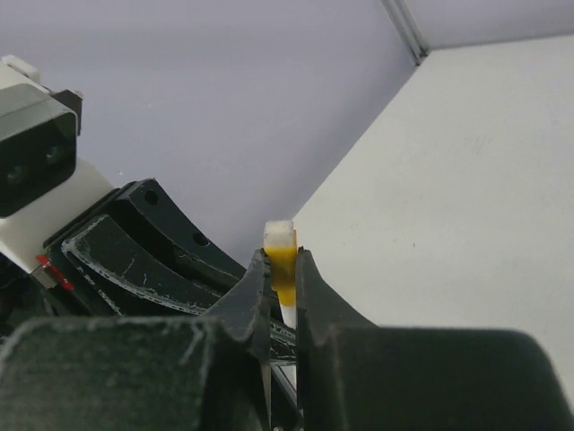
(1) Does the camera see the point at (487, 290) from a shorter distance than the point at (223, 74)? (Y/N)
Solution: Y
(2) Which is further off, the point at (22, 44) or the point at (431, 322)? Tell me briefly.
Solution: It would be the point at (22, 44).
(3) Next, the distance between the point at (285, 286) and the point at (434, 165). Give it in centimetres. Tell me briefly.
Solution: Best guess: 50.8 cm.
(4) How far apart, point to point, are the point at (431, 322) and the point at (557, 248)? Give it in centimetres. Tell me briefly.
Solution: approx 16.2 cm
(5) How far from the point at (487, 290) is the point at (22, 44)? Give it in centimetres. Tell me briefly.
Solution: It comes to 73.2 cm.
